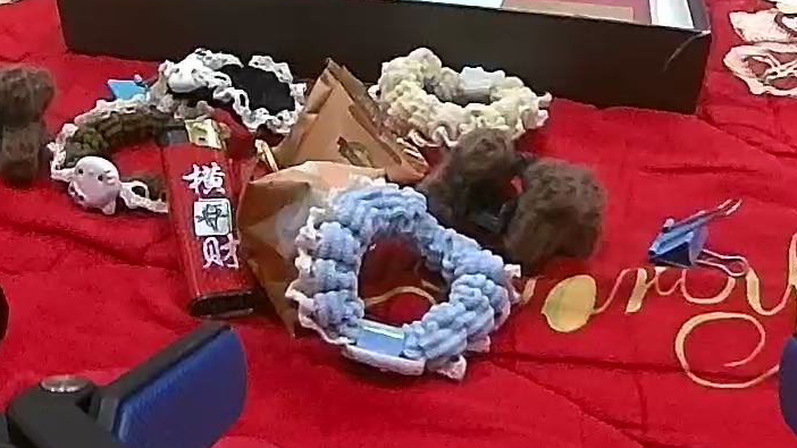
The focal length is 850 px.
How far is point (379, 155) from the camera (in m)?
0.30
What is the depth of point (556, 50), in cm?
36.9
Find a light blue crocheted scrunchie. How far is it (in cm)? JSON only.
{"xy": [361, 213], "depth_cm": 23.9}
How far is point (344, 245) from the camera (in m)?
0.23
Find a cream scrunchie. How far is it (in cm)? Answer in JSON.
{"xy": [430, 101], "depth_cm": 33.0}
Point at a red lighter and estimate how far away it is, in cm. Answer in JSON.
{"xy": [198, 168], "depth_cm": 27.6}
